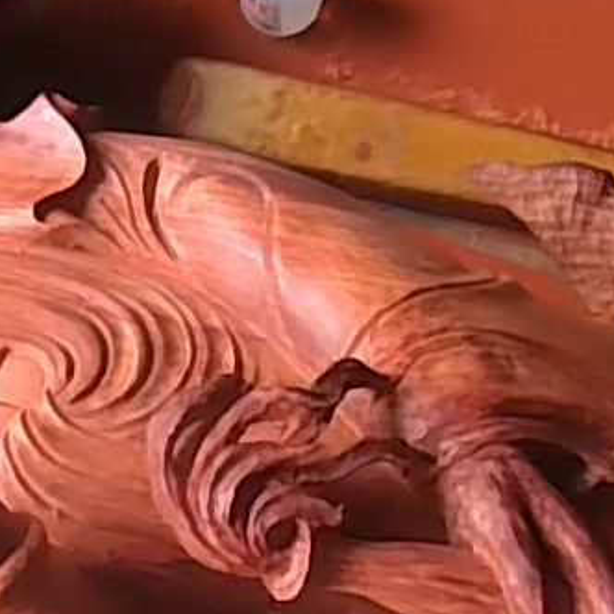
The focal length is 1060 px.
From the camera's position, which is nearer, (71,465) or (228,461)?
(228,461)

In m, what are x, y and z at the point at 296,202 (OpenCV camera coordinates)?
(-0.002, -0.021, 0.215)

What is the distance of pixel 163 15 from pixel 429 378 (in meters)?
0.328

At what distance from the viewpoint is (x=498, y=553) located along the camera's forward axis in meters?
0.181

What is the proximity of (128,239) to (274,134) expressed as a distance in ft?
0.767

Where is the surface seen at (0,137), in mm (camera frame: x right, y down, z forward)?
(-66, -37, 226)

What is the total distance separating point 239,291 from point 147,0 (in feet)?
0.984

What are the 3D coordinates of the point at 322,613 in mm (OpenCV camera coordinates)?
(3, 55, 191)

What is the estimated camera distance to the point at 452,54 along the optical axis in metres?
0.496

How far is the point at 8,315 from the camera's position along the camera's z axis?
199 mm

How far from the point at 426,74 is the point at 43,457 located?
34.8 centimetres

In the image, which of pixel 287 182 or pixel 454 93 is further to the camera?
pixel 454 93

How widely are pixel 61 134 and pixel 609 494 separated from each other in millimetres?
134

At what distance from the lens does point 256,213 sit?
21.4 centimetres

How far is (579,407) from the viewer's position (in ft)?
0.670

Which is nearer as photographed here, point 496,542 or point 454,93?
point 496,542

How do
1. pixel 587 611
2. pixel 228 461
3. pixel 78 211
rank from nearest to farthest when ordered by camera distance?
pixel 228 461
pixel 587 611
pixel 78 211

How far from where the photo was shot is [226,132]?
445mm

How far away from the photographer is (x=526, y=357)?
0.675 ft

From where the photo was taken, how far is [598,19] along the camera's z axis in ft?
1.664

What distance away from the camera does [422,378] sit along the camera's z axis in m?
0.193

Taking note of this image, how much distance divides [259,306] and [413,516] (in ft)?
0.165

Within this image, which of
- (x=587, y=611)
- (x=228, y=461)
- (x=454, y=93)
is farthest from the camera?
(x=454, y=93)
